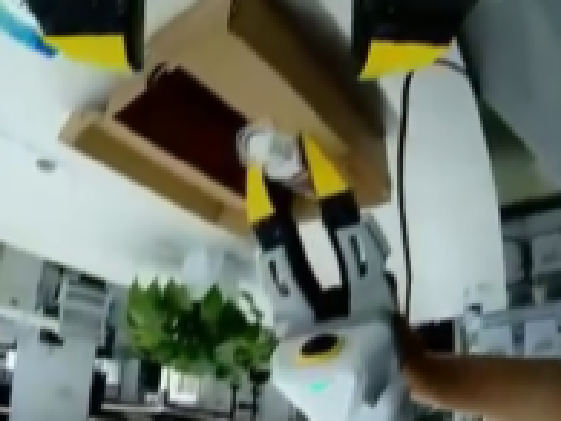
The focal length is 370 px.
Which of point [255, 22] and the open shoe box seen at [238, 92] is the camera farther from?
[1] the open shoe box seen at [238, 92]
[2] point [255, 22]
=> [1]
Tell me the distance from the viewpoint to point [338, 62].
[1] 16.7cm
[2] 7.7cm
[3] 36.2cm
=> [3]
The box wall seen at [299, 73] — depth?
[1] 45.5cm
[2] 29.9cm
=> [2]
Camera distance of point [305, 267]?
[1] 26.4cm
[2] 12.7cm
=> [1]
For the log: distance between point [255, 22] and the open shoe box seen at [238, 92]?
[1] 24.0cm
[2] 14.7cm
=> [2]
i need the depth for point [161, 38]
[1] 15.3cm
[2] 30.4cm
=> [2]
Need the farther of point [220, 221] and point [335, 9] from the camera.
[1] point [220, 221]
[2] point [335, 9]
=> [1]
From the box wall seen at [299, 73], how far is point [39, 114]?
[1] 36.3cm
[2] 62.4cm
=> [1]
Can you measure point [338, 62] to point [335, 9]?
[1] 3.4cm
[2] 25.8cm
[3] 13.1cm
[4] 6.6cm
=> [4]
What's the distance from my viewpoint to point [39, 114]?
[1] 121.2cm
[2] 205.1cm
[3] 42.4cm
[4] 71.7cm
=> [3]
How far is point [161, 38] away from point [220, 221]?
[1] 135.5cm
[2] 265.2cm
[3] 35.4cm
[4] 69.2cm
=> [3]
